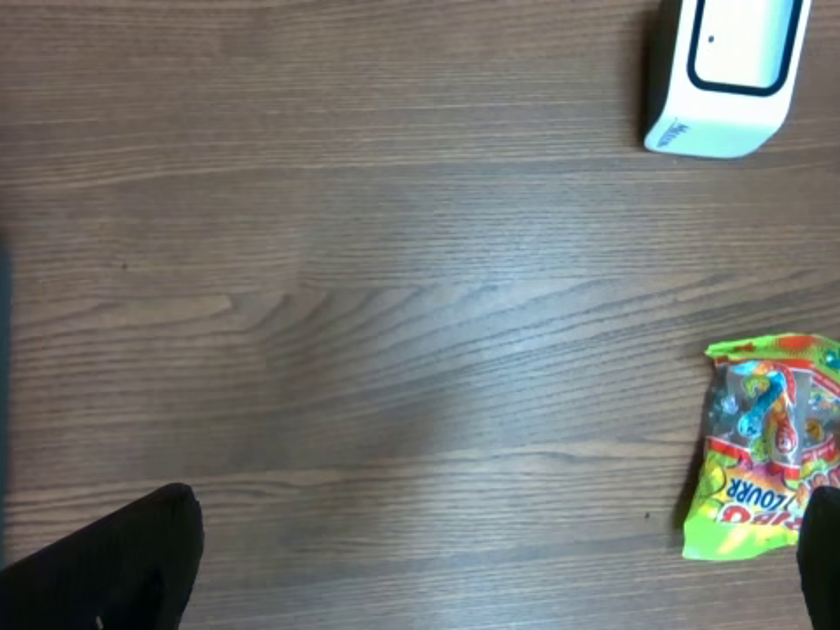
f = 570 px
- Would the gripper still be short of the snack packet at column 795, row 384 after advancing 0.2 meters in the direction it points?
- Yes
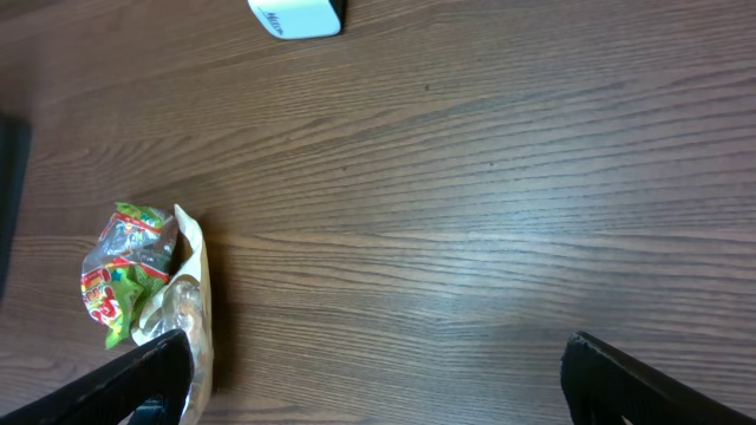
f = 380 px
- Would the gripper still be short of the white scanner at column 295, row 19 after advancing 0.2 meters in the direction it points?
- Yes
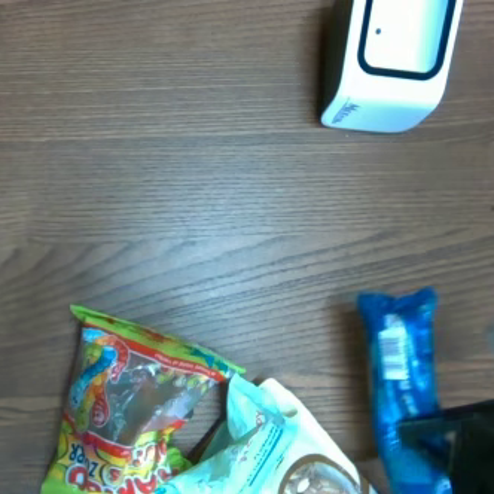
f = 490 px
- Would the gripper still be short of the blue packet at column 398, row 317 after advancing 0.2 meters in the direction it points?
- Yes
